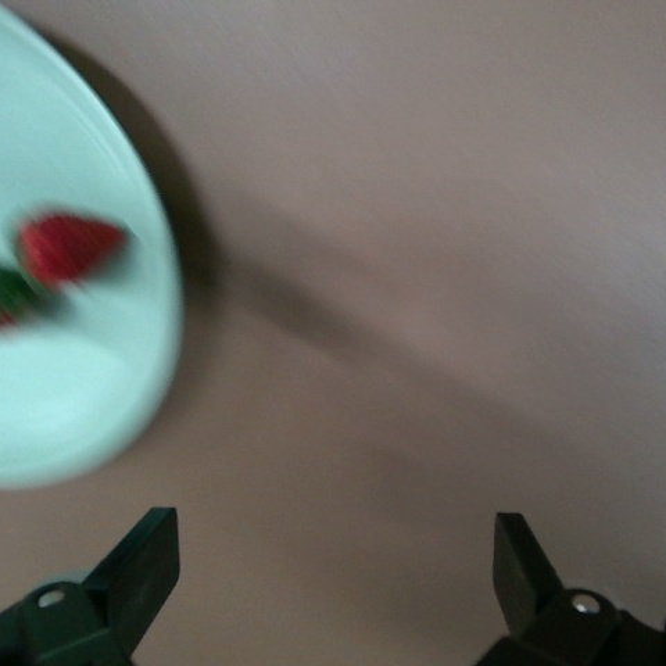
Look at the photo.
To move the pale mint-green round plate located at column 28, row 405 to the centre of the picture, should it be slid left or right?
Right.

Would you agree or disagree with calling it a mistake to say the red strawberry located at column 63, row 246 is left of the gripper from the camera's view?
Disagree.

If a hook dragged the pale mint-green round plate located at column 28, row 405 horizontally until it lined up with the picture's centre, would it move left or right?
Right.

